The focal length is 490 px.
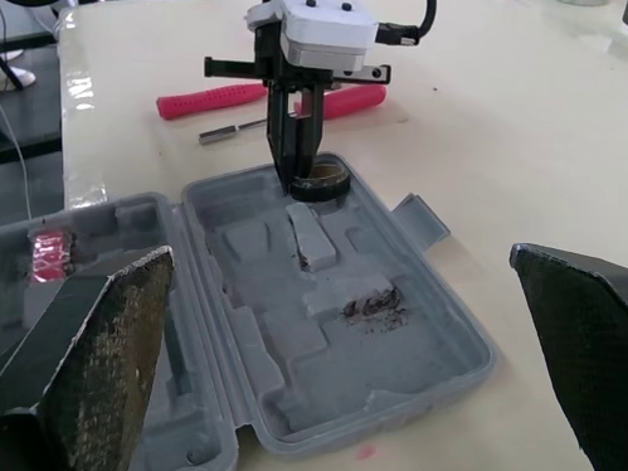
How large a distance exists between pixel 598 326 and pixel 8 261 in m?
0.323

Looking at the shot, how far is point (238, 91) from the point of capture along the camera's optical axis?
450mm

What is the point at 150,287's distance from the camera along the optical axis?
0.084 meters

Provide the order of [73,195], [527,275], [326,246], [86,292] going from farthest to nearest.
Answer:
[73,195] > [326,246] > [527,275] > [86,292]

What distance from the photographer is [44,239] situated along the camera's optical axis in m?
0.302

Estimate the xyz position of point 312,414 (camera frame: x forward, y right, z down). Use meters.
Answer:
(0.224, -0.001, 0.081)

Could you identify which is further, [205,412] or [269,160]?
[269,160]

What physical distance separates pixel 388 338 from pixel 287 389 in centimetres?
6.0

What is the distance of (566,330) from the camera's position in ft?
0.275

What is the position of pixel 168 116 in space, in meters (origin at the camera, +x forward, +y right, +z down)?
(0.438, -0.131, -0.106)

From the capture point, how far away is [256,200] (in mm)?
338

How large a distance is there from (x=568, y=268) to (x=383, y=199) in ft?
0.877

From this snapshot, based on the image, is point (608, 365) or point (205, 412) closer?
point (608, 365)

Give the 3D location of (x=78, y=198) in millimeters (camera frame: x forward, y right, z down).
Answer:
(358, -174, -27)

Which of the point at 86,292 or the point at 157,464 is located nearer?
the point at 86,292

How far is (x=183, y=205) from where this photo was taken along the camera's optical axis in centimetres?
32.3

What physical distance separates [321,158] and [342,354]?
0.506 feet

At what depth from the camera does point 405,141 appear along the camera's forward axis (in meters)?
0.407

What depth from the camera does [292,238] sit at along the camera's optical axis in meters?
0.311

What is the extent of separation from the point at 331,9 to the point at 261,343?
174 millimetres

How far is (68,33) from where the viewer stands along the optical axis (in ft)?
1.977

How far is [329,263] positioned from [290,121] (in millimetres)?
95

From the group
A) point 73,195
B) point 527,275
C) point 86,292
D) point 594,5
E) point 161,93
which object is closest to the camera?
point 86,292
